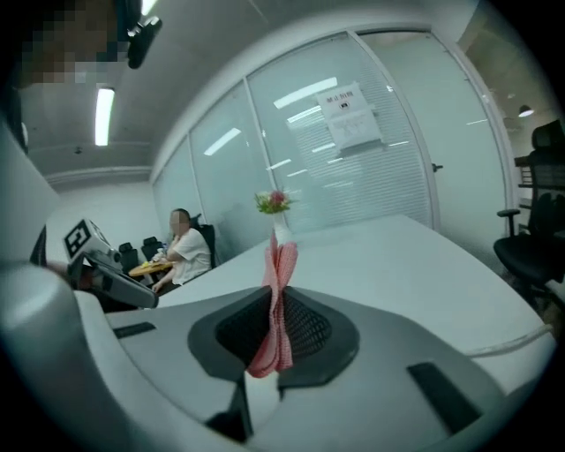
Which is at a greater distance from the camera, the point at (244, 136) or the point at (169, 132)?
That's the point at (169, 132).

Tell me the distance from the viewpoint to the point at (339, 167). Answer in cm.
84.8 centimetres or so.

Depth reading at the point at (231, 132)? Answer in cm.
118.4 centimetres from the camera.

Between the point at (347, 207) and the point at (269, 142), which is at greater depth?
The farther one is the point at (269, 142).

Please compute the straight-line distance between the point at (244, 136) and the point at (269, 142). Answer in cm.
approx 30.2 centimetres

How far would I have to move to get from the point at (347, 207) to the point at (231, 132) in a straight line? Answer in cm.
Around 131.0 centimetres, point to point.

